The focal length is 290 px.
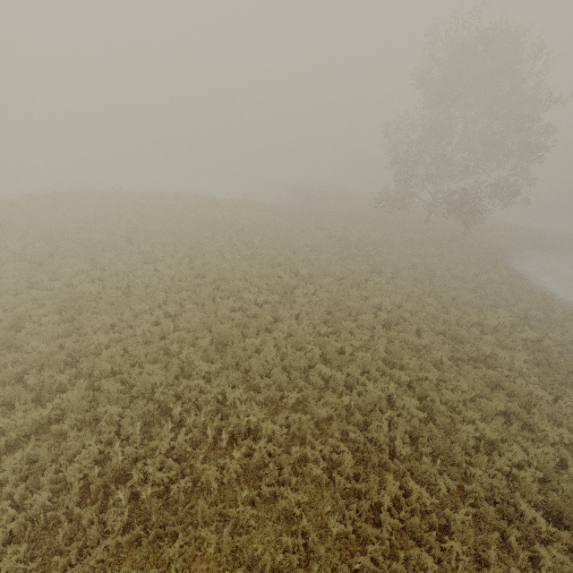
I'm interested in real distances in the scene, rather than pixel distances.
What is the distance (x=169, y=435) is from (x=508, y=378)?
39.5 feet

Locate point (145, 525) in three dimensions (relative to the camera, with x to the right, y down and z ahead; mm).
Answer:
(-2822, 4776, 5734)

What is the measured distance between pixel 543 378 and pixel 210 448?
1293cm

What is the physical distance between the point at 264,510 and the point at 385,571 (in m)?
2.62

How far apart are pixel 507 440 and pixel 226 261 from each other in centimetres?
1456

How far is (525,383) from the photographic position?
1140 cm

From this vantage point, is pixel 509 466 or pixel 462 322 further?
pixel 462 322

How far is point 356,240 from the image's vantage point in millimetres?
23547

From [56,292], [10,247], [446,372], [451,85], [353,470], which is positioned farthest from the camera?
[451,85]

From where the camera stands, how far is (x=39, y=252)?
14641mm

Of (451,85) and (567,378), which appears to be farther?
(451,85)

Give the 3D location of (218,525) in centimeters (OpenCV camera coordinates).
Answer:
(-142, 502, 600)

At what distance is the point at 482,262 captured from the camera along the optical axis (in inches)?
941

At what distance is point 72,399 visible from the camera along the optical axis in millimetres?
7344

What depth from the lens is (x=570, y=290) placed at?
878 inches

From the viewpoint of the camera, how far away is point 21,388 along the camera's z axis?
7762 mm

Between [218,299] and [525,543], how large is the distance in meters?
12.0

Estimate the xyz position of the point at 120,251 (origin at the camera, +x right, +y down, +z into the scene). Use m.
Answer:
(-9.26, -1.97, 15.98)

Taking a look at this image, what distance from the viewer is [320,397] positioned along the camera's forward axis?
368 inches

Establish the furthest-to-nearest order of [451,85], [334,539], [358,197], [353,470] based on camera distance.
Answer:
[358,197]
[451,85]
[353,470]
[334,539]
